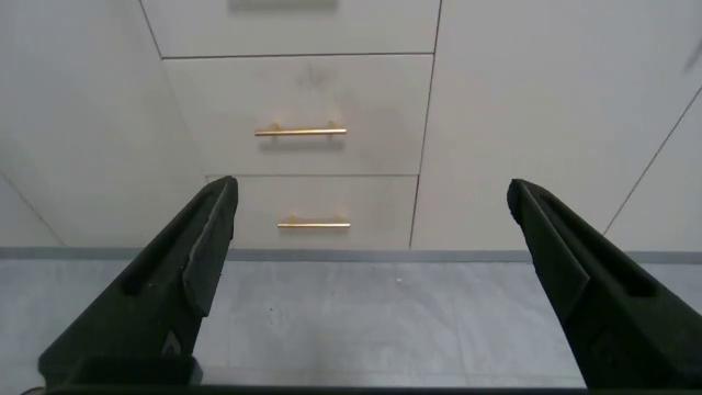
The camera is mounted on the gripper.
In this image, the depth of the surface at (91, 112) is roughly 59.8 centimetres.
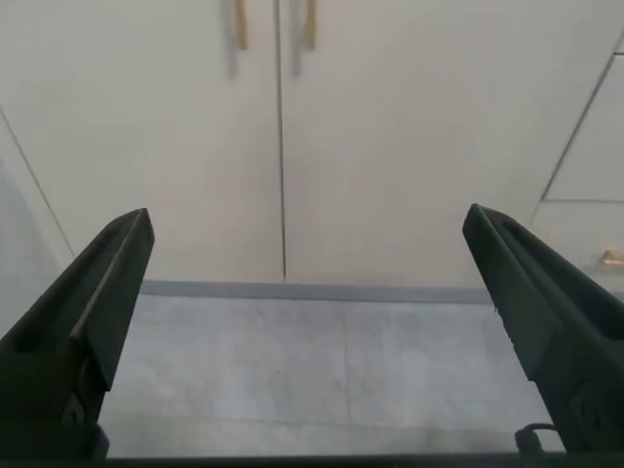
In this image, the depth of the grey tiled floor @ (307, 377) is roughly 75.7 centimetres.
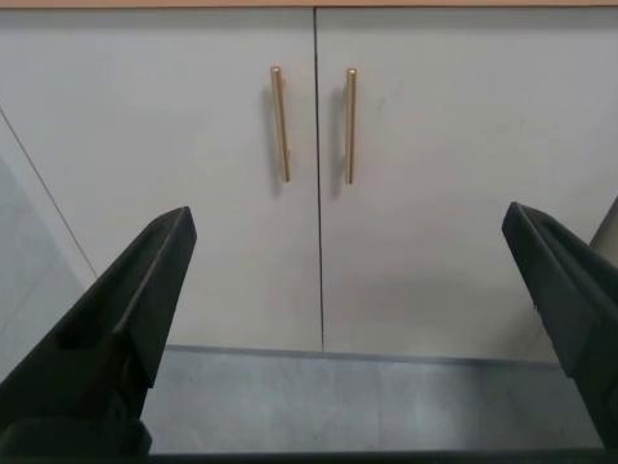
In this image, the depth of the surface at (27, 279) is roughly 61.3 centimetres.
